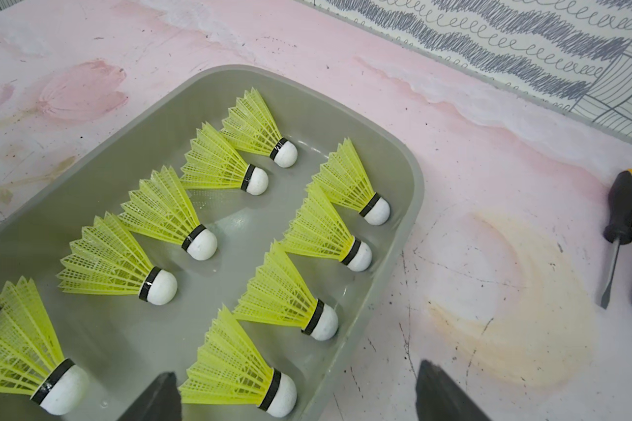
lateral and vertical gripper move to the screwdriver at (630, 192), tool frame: Right: 331 mm and down: 53 mm
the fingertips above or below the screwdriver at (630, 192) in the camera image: Below
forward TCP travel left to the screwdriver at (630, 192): 237 mm
